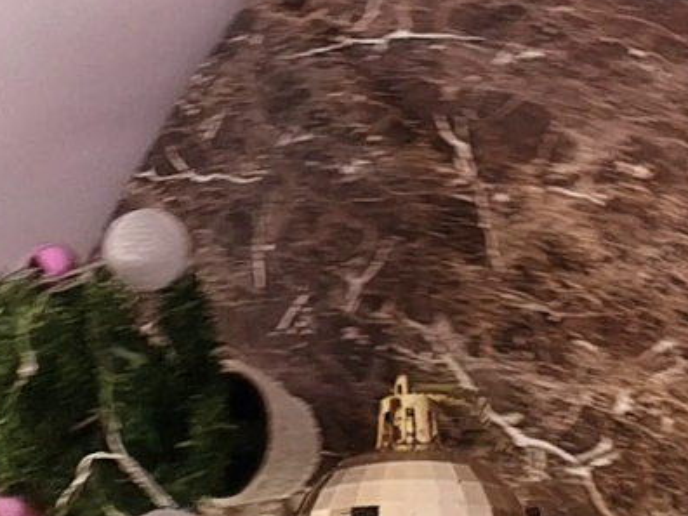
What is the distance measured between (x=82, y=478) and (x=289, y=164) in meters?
0.406

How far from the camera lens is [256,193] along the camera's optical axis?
2.047 ft

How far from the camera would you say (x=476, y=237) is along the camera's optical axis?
44.1 centimetres

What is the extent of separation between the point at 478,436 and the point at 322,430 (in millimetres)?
134

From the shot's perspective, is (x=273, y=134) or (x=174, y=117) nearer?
(x=273, y=134)

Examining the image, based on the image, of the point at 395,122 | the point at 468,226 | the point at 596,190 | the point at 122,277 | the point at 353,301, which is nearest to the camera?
the point at 122,277

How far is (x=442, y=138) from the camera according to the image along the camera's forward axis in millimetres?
500

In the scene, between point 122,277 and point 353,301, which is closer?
point 122,277

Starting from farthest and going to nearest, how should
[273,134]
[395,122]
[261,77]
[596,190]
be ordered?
[261,77], [273,134], [395,122], [596,190]

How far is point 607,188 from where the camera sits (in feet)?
1.282

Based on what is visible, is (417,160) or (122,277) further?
(417,160)

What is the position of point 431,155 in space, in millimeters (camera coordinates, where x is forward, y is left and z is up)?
(500, -74, 88)

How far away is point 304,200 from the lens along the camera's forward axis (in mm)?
574

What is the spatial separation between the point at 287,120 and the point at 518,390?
0.399 meters

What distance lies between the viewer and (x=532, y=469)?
35.0 cm

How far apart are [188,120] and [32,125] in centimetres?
22.4

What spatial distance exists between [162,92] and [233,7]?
17.9cm

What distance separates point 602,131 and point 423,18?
0.836ft

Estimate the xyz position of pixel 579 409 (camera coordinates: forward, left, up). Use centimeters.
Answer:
(34.6, -14.7, -9.6)

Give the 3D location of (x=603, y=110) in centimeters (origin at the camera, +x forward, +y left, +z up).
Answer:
(41.4, -19.7, 11.3)

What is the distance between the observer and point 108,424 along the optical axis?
10.97 inches

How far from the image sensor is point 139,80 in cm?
81.9

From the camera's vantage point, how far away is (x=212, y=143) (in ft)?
2.352
